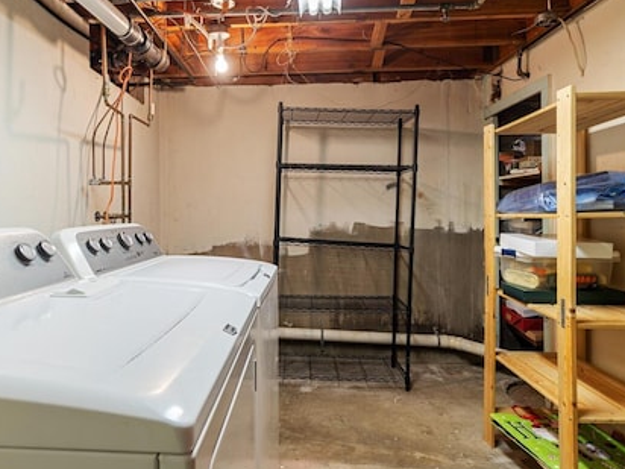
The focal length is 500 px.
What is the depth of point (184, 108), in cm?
327.1
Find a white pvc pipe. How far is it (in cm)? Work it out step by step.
Position in the image: (380, 339)
Edges: (278, 331), (481, 345)
Apparent size = sqrt((481 - 278)^2 + (345 - 331)^2) = 203 px
True size ≈ 125.3 cm
Distance = focal length * true size / apparent size = 500 * 125.3 / 203 = 308.6 cm
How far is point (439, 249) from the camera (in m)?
3.161
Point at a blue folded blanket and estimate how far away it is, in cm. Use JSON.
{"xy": [586, 195], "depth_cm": 181.2}
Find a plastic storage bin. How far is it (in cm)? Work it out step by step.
Position in the image: (542, 261)
Edges: (499, 260), (613, 264)
Apparent size = sqrt((613 - 499)^2 + (264 - 260)^2) = 114 px
True size ≈ 45.6 cm
Distance = focal length * true size / apparent size = 500 * 45.6 / 114 = 200.0 cm
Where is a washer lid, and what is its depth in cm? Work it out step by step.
Position in the image: (208, 272)
Edges: (117, 272), (273, 276)
Apparent size = sqrt((273 - 117)^2 + (276 - 272)^2) = 156 px
True size ≈ 48.6 cm
Distance = focal length * true size / apparent size = 500 * 48.6 / 156 = 155.8 cm
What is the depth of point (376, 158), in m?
3.161
